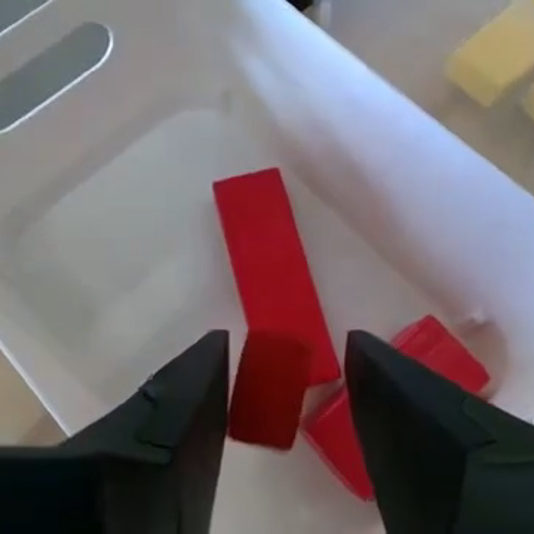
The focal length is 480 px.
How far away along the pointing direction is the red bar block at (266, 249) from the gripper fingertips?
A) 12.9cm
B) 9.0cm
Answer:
B
